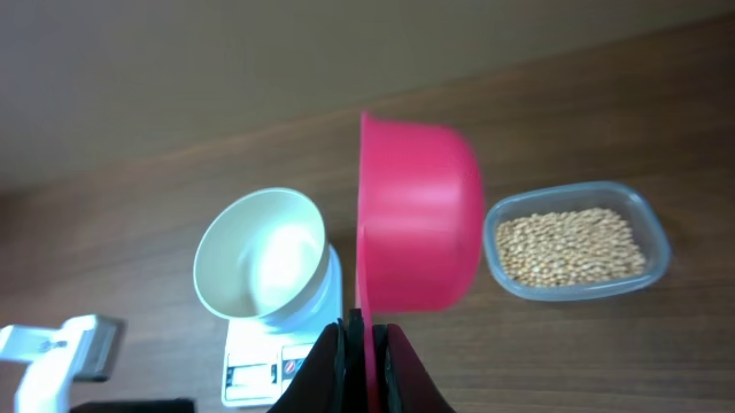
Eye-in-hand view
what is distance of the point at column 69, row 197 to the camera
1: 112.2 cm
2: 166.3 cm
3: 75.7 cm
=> 3: 75.7 cm
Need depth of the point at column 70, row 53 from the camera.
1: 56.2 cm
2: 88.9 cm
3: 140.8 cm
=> 1: 56.2 cm
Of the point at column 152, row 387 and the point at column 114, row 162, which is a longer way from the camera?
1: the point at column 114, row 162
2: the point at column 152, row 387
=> 1: the point at column 114, row 162
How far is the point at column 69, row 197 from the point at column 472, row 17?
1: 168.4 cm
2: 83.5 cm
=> 2: 83.5 cm
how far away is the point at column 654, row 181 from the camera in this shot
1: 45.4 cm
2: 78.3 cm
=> 1: 45.4 cm
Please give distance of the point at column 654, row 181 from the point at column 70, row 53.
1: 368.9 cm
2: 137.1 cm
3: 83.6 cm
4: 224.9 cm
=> 3: 83.6 cm
